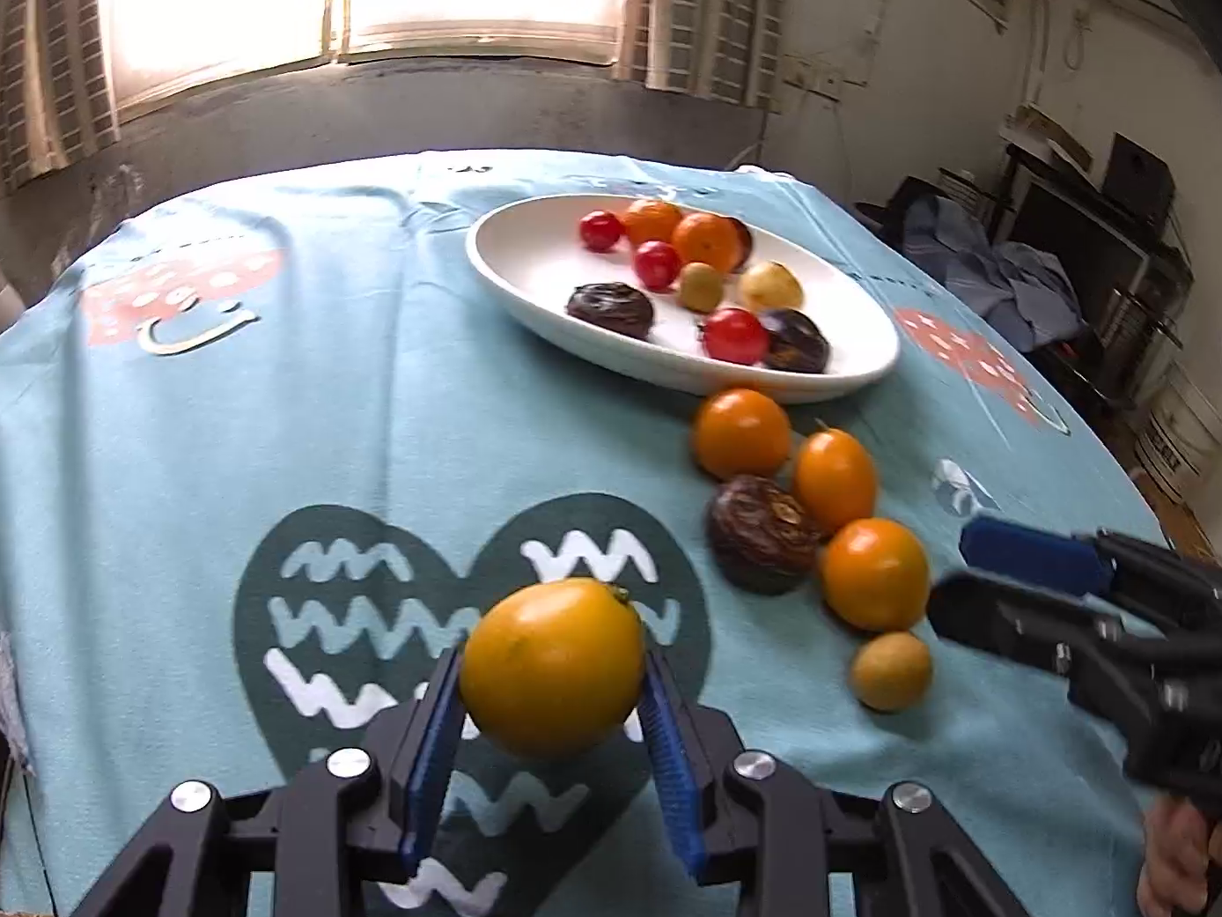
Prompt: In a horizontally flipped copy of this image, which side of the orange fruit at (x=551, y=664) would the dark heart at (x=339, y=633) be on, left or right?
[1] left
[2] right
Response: 2

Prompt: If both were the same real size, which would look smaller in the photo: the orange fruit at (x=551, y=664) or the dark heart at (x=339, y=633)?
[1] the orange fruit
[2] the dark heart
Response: 2

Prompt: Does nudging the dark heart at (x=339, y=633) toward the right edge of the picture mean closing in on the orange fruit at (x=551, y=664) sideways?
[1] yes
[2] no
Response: 1

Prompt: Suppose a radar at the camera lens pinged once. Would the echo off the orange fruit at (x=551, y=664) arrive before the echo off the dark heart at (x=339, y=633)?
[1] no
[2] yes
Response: 2

